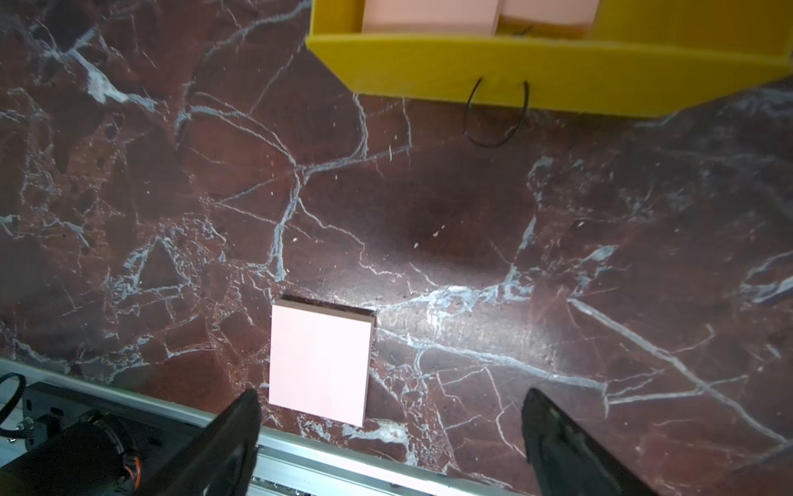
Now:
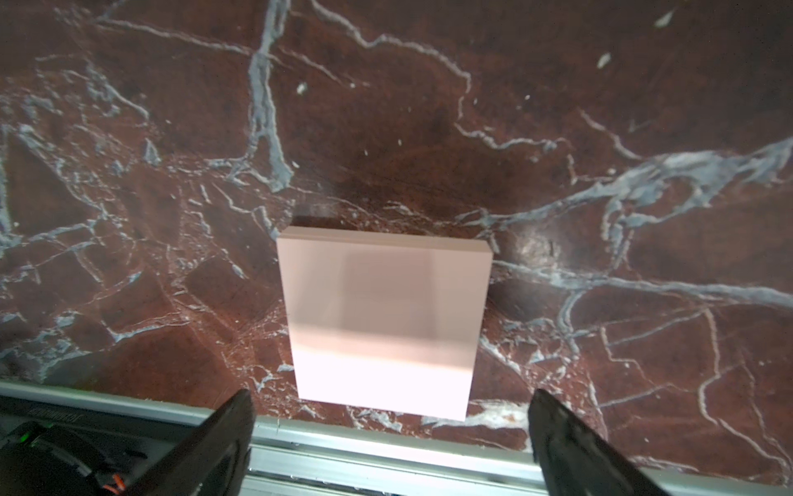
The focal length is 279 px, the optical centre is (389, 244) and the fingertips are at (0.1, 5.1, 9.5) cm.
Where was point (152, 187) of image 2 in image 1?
[218, 272]
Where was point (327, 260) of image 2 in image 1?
[295, 319]
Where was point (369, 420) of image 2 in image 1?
[310, 430]
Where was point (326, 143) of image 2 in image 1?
[303, 262]
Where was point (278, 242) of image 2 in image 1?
[273, 307]
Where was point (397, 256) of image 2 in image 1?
[329, 321]
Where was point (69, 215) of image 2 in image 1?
[170, 281]
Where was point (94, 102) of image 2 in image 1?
[203, 232]
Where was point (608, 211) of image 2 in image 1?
[428, 309]
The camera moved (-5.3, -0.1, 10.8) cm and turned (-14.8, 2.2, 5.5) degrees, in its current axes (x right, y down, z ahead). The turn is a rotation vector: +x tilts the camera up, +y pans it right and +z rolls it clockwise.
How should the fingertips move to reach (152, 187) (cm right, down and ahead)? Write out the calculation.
Same point in image 1: (218, 272)
Lens distortion: small
Without the rotation = (218, 272) rotated by (14.8, -2.2, -5.5) degrees = (203, 217)
Parallax in x = 203 − 152 = 51 px
Pixels from centre = 203 − 389 = -186 px
Depth = (focal length × move right − pixels from centre × move ahead) / parallax = (279 × (-5.3) − (-186) × 10.8) / 51 = (-1478.7 − (-2008.8)) / 51 = 530.1 / 51 = 10.4 cm
Right of the camera = (x − centre x) × depth / focal length = (152 − 389) × 10.4 / 279 = -8.8 cm
Down from the camera = (y − centre y) × depth / focal length = (187 − 244) × 10.4 / 279 = -2.1 cm
From the fingertips = (right, down, depth) − fingertips = (-8.8, -2.1, 10.4) − (0.1, 5.1, 9.5) = (-8.9, -7.2, 0.9) cm
Between the fingers? no
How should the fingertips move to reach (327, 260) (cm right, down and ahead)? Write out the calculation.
Same point in image 1: (295, 319)
Lens distortion: small, but non-square pixels can throw off triangulation
Depth by eye ≈ 10.2 cm
Right of the camera = (x − centre x) × depth / focal length = (327 − 389) × 10.2 / 279 = -2.3 cm
Down from the camera = (y − centre y) × depth / focal length = (260 − 244) × 10.2 / 279 = 0.6 cm
From the fingertips = (right, down, depth) − fingertips = (-2.3, 0.6, 10.2) − (0.1, 5.1, 9.5) = (-2.4, -4.5, 0.7) cm
Between the fingers? no
